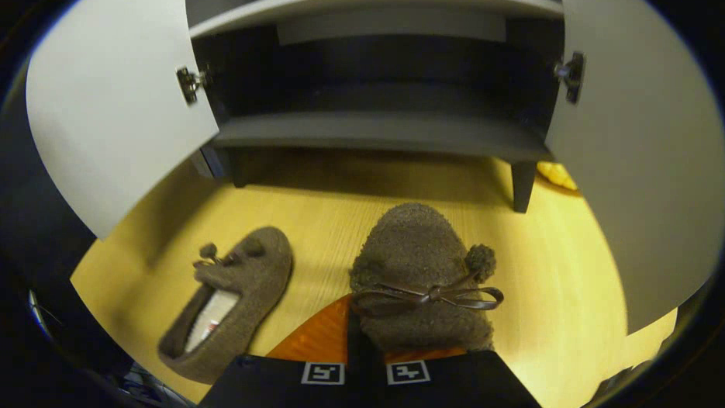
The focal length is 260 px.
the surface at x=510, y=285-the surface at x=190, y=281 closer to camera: The surface at x=510, y=285
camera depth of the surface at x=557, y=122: 19.4 cm
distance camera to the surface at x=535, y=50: 20.7 cm
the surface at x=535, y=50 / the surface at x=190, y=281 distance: 59.4 cm
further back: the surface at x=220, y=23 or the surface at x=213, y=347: The surface at x=220, y=23
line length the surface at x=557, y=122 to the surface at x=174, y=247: 56.9 cm
